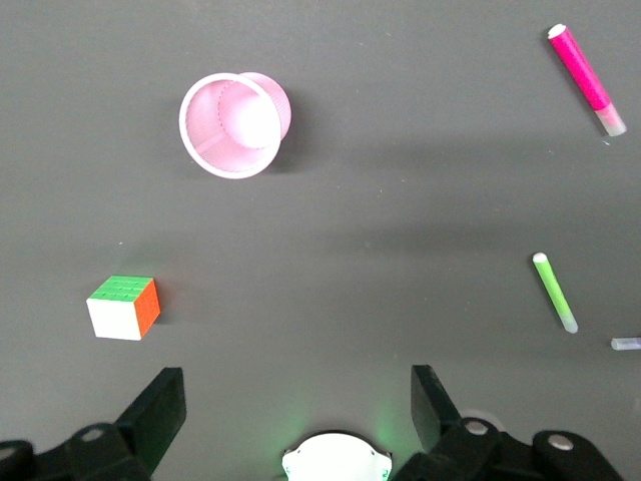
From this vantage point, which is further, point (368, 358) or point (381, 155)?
point (368, 358)

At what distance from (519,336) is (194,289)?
453 mm

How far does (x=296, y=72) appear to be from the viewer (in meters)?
0.403

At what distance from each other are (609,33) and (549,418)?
533mm

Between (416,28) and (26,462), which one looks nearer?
(26,462)

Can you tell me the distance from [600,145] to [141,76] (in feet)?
1.641

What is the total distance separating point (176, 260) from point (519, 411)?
0.559 metres

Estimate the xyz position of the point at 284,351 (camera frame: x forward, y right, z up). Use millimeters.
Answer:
(574, -57, -157)

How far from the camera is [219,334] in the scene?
0.567 meters

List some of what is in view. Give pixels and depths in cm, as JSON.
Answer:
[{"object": "pink cup", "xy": [234, 124], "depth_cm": 42.7}]

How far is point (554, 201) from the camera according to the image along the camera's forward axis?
0.446m

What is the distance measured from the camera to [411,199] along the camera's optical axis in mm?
456

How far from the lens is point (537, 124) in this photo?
41.0 centimetres

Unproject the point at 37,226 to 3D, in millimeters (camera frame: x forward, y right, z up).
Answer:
(506, -376, 23)

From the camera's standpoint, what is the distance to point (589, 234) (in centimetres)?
46.1

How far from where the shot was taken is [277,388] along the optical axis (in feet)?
1.998

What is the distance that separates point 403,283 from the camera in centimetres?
50.7

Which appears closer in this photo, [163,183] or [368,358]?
[163,183]
